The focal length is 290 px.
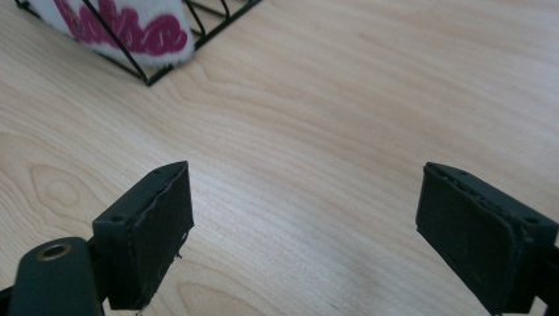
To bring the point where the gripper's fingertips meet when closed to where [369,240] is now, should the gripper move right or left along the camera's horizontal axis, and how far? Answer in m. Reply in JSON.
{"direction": "right", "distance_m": 0.038}

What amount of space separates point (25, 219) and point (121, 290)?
14.3cm

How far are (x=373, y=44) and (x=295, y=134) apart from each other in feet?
0.361

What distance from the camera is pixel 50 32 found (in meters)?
0.253

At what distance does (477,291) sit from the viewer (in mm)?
70

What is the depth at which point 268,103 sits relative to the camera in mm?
199

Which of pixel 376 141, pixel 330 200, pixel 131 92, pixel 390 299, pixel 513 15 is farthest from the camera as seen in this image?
pixel 513 15

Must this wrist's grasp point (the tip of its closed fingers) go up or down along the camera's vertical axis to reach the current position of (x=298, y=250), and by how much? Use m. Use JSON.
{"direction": "down", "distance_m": 0.041}

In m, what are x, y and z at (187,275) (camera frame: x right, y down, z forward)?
(-0.045, 0.058, 0.140)

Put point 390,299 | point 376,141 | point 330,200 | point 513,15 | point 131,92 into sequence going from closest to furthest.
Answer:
point 390,299, point 330,200, point 376,141, point 131,92, point 513,15

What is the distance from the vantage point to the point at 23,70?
226 mm

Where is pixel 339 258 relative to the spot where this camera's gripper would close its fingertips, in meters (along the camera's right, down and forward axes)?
(0.021, 0.044, 0.029)

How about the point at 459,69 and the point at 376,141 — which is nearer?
the point at 376,141

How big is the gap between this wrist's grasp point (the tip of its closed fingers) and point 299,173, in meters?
0.056

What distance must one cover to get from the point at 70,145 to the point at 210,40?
131 millimetres

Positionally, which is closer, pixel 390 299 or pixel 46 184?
pixel 390 299

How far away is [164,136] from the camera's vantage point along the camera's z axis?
187mm

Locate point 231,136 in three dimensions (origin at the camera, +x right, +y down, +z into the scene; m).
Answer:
(-0.031, -0.014, 0.185)

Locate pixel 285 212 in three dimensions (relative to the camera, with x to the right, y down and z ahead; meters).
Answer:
(0.004, 0.030, 0.156)

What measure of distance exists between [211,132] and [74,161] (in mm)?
87

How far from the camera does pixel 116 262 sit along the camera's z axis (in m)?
0.061

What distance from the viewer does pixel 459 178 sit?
7.8 centimetres

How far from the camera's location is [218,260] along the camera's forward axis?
0.143m

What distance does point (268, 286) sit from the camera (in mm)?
136

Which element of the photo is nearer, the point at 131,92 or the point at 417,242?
the point at 417,242

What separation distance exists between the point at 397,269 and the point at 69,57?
0.284 meters

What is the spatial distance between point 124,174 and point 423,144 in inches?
7.23
